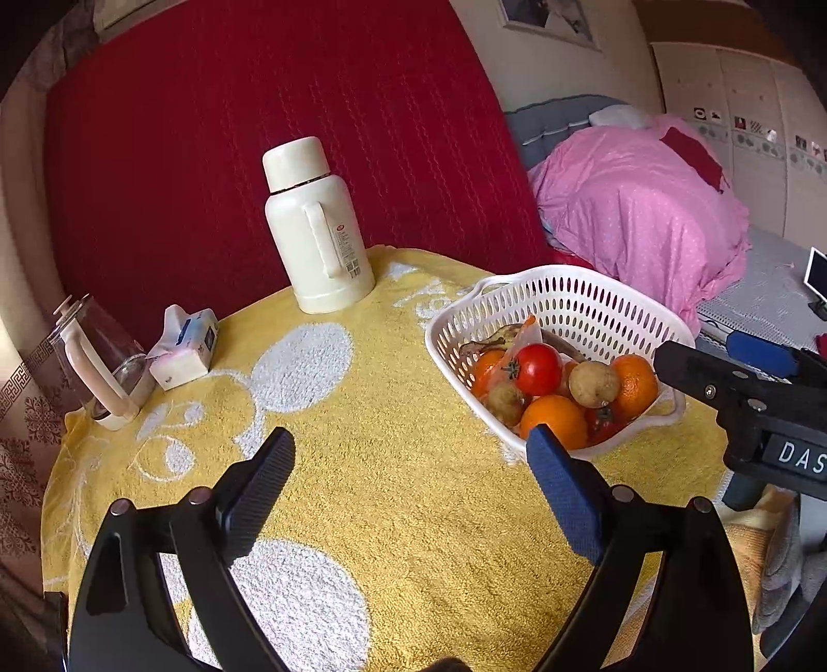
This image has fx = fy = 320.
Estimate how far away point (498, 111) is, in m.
0.974
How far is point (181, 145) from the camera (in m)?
0.644
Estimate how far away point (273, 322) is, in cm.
45.0
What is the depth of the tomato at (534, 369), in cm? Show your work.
Physical size ≈ 2.8 cm
Edges: (530, 344), (539, 396)
Size in pixels = √((539 - 530)² + (396 - 344)²) = 53 px
Depth = focal length × physical size / size in pixels = 320 × 2.8 / 53 = 16.9 cm
